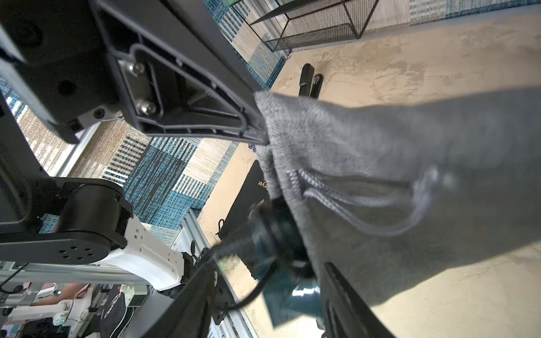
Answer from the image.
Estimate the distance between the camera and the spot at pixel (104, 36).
Maybe 8.1 centimeters.
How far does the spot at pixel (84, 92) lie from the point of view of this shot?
That's 9.3 centimeters.
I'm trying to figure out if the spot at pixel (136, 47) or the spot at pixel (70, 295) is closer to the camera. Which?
Should be the spot at pixel (136, 47).
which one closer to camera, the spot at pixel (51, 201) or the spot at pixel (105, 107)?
The spot at pixel (105, 107) is nearer the lens.
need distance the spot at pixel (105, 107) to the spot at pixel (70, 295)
It comes to 157.4 centimeters.
